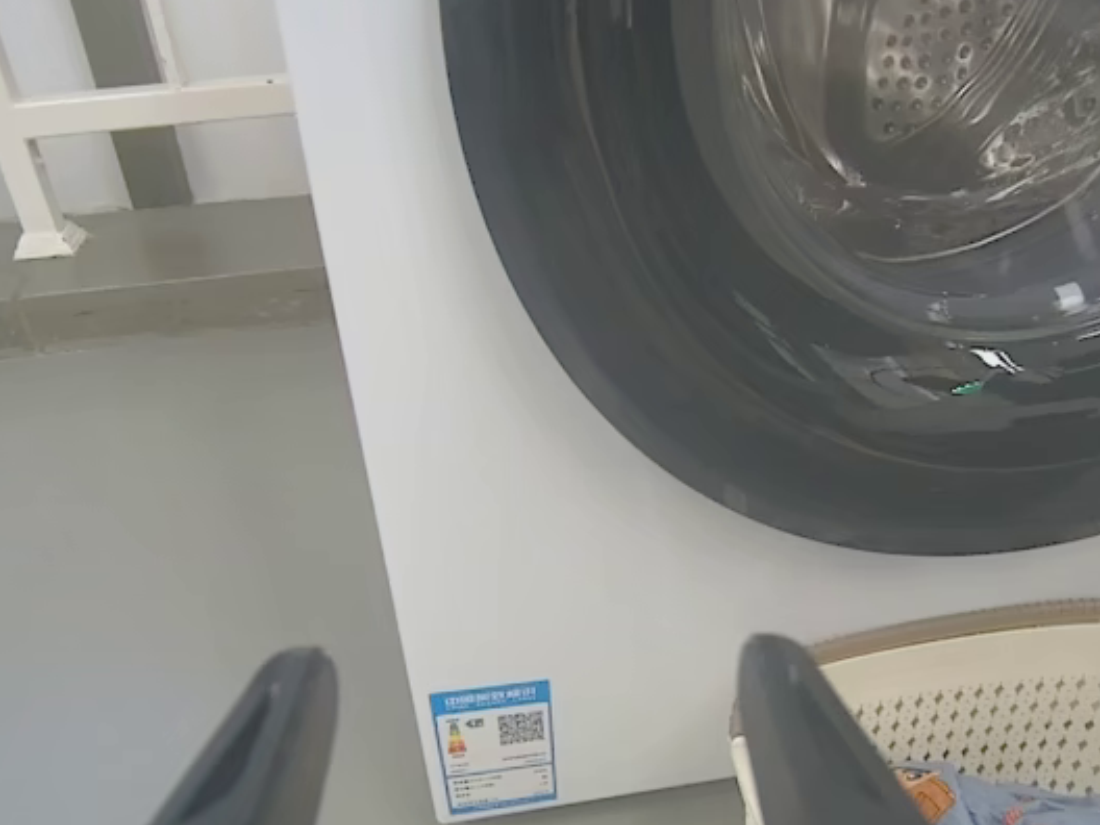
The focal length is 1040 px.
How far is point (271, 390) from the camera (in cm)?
106.8
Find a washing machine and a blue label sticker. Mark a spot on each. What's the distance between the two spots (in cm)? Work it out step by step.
Washing machine: pixel (967, 136), depth ≈ 45.9 cm
Blue label sticker: pixel (494, 719), depth ≈ 55.5 cm
Difference across the image ≈ 35.5 cm
Depth difference = 55.5 − 45.9 = 9.6 cm
Distance = √(difference across the image² + depth difference²) = √(35.5² + 9.6²) = 36.8 cm
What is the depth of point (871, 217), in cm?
46.3
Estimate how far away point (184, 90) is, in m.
1.000
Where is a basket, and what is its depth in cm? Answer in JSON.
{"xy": [1051, 694], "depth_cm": 57.9}
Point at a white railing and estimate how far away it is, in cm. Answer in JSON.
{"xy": [5, 121], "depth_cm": 103.6}
